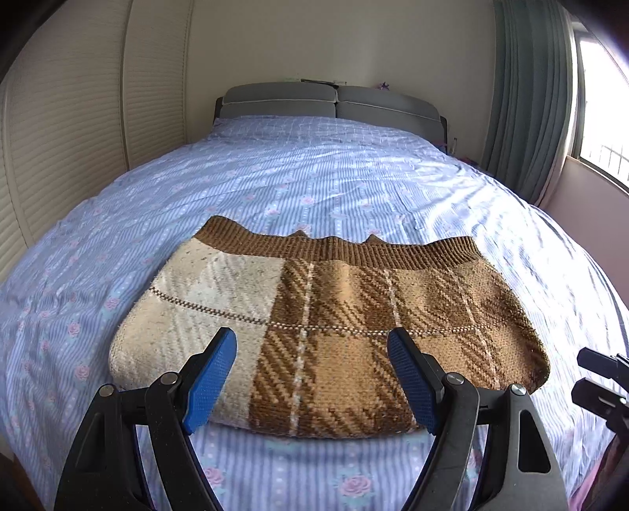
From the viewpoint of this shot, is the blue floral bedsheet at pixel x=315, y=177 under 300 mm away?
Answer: No.
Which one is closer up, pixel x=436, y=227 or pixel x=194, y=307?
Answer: Pixel x=194, y=307.
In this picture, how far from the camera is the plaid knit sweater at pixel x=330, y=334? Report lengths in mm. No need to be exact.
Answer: Roughly 181 mm.
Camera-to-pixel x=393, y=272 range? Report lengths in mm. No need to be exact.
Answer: Roughly 240 mm.
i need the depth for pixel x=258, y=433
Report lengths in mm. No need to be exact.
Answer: Roughly 143 mm.
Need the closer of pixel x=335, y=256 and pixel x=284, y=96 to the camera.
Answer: Pixel x=335, y=256.
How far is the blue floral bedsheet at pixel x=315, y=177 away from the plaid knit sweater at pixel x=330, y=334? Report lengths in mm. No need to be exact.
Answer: Roughly 415 mm.
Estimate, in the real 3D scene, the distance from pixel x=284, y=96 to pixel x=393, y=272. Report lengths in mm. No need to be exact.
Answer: Roughly 1832 mm.
